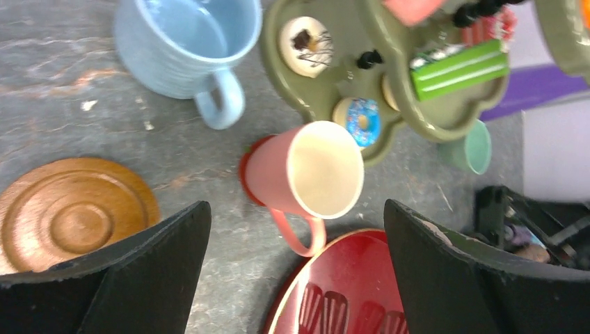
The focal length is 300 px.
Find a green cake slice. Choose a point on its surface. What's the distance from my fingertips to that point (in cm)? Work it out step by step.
Where the fingertips would meet: pixel (295, 205), depth ≈ 14.9 cm
Green cake slice: pixel (478, 65), depth ≈ 24.8 cm
Forward = object depth - fingertip depth = 24.8 - 14.9 = 9.9 cm
Right of the fingertips ≈ 15.1 cm
Down from the fingertips ≈ -10.4 cm
Straight-line distance = sqrt(forward^2 + right^2 + down^2) = sqrt(9.9^2 + 15.1^2 + (-10.4)^2) = 20.8 cm
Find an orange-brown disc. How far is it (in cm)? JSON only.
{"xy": [81, 203], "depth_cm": 23.3}
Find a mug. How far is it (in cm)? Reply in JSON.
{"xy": [174, 69], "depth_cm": 22.1}
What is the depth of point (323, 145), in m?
0.28
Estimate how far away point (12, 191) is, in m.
0.21
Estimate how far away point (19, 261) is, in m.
0.21
